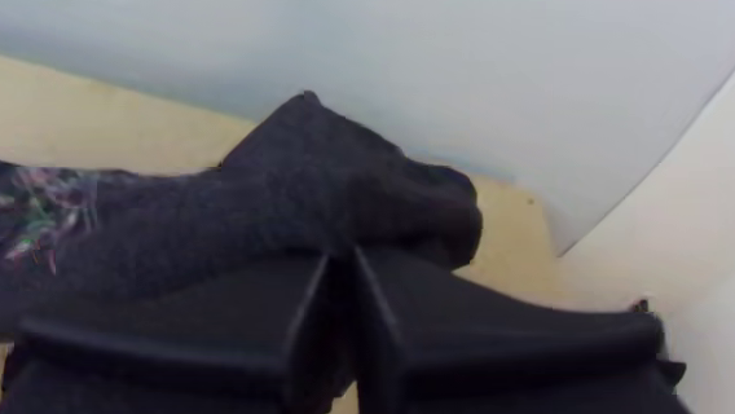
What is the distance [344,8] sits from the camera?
1.548ft

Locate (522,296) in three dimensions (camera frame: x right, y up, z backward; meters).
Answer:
(0.184, -0.112, -0.505)

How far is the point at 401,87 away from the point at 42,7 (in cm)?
51.2

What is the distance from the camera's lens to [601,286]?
1.124 metres

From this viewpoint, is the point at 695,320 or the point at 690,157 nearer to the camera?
the point at 690,157

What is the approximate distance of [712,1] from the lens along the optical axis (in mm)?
429

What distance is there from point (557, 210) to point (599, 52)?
0.364 meters

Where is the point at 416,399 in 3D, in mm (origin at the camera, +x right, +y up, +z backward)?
(5, -20, -43)

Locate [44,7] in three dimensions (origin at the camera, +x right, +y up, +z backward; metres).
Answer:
(-0.435, 0.249, -0.434)

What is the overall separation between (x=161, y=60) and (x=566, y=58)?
0.542 metres

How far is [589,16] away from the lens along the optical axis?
1.543ft

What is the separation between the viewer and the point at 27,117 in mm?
417

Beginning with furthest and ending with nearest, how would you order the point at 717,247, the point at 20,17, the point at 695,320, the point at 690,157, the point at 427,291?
the point at 695,320 → the point at 717,247 → the point at 690,157 → the point at 20,17 → the point at 427,291

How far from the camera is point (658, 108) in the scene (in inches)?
23.31

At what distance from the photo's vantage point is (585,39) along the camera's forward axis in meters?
0.499

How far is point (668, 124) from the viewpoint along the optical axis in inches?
24.51

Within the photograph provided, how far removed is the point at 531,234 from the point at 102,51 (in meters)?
0.632

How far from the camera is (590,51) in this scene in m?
0.514

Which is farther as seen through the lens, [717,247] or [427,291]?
[717,247]

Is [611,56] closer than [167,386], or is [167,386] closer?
[167,386]

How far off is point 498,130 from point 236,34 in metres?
0.393

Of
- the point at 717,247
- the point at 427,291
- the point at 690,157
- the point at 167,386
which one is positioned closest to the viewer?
the point at 167,386

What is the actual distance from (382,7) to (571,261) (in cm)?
78.1
